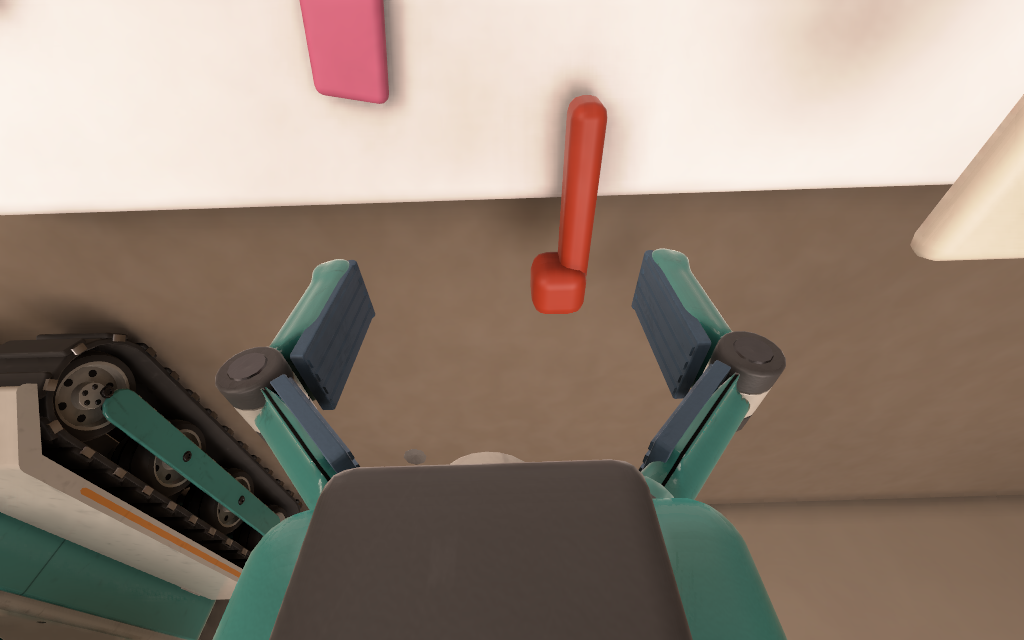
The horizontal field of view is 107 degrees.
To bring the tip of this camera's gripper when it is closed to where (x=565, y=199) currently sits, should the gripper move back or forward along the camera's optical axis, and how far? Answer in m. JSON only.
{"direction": "forward", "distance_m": 0.097}

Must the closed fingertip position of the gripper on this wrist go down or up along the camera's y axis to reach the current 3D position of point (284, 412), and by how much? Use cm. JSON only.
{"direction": "down", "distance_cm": 3.4}

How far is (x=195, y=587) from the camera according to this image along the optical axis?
57.0cm

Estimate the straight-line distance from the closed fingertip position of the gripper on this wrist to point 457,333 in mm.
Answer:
305

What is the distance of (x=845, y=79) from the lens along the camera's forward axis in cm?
21.7

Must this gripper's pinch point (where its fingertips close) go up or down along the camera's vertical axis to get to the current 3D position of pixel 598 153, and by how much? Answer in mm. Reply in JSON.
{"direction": "up", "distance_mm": 79}

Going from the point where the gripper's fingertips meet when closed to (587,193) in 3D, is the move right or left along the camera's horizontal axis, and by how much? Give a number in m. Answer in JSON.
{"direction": "right", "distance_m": 0.048}

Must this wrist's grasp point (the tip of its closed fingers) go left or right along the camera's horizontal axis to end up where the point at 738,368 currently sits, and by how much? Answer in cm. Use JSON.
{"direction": "right", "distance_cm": 5.6}

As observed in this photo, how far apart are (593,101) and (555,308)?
13.0cm

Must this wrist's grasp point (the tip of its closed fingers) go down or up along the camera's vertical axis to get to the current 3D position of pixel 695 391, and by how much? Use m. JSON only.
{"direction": "down", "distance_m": 0.030}

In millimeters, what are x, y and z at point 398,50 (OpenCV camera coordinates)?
(-61, -145, 204)

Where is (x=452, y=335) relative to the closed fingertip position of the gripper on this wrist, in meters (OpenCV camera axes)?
(-0.065, 0.031, 0.300)

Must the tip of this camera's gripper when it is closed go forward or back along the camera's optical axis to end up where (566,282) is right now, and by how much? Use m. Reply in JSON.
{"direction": "forward", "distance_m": 0.122}

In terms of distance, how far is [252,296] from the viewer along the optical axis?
0.392 meters

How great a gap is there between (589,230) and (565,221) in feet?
0.055

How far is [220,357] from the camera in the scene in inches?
17.85

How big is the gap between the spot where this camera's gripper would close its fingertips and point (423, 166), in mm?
150

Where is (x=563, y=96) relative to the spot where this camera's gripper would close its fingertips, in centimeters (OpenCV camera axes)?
(3.4, -11.7, 8.5)

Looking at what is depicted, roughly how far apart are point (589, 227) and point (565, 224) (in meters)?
0.015

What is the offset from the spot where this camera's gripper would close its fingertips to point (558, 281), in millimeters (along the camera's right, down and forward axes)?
(35, -13, 122)
